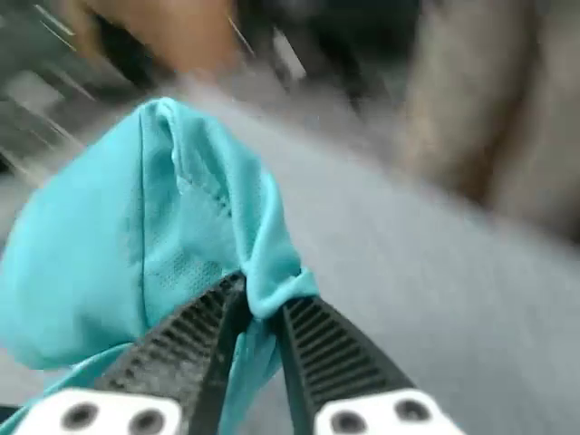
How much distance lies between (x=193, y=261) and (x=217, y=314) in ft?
0.155

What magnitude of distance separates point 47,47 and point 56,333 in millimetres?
2546

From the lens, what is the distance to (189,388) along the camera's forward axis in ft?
0.269

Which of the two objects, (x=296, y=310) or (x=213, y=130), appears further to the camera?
(x=213, y=130)

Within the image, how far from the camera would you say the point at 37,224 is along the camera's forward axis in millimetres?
163

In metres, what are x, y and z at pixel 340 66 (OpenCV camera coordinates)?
(0.231, -0.602, 1.718)

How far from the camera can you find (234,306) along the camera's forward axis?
11.3cm

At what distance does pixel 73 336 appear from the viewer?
15.8cm

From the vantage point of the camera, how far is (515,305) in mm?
352

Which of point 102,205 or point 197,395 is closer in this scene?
point 197,395

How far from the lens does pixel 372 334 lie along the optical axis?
1.159 ft

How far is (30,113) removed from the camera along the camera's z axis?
189.7 cm

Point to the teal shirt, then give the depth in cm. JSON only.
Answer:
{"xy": [182, 227], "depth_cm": 15.1}

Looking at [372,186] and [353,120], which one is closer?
[372,186]

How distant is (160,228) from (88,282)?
3.4cm

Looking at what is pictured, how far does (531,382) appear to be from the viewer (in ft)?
1.027

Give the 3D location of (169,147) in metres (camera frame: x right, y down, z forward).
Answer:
(-0.042, -0.024, 0.152)

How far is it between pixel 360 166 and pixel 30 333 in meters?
0.384
